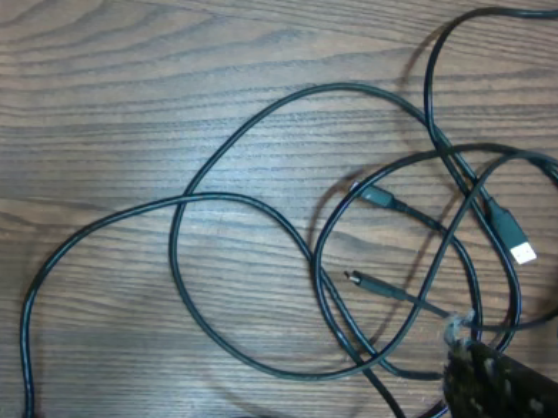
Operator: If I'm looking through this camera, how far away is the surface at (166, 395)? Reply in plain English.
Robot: The distance between the camera and the surface at (166, 395) comes out to 26.8 centimetres.
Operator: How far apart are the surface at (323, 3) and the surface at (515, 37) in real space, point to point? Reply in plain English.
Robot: In the real scene, the surface at (323, 3) and the surface at (515, 37) are separated by 14.3 centimetres, point to point.
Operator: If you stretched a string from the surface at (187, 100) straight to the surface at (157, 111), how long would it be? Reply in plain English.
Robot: A straight line from the surface at (187, 100) to the surface at (157, 111) would be 1.9 centimetres long.
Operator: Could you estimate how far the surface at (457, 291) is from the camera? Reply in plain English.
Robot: From where the picture was taken, the surface at (457, 291) is about 32.3 centimetres away.
